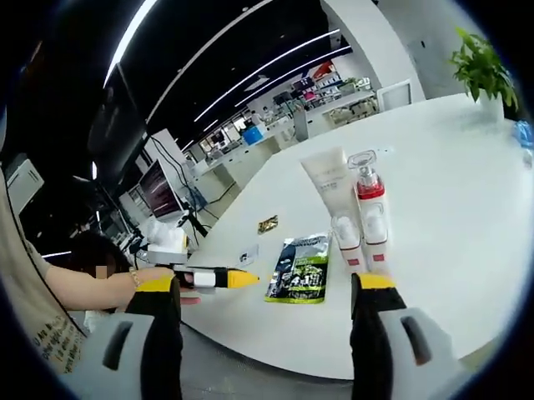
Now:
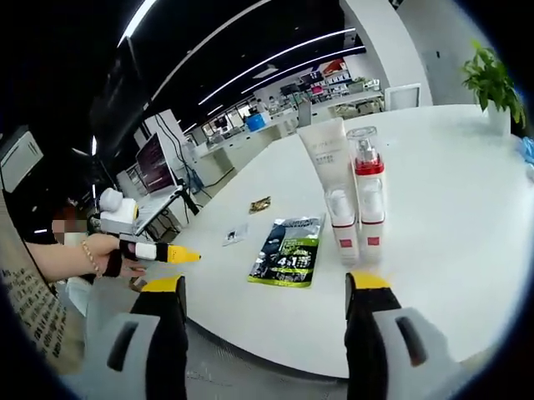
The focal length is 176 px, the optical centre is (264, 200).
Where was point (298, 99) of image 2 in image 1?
[292, 107]
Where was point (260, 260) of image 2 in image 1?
[275, 280]
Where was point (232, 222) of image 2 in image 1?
[242, 243]
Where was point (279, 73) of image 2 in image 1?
[270, 83]
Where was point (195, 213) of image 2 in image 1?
[204, 235]
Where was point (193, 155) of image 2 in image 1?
[193, 173]
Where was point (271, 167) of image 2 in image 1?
[274, 183]
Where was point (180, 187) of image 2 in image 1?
[187, 211]
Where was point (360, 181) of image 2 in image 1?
[363, 206]
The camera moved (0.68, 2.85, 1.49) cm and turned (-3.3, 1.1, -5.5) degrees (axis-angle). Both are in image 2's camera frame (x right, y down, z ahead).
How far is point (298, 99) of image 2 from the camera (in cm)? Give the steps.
Same point in image 1: (292, 107)
Lens distortion: too large to triangulate
Estimated depth ≈ 476.0 cm
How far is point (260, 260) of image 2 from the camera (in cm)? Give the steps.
Same point in image 1: (275, 280)
Lens distortion: too large to triangulate
Estimated depth ≈ 31.1 cm
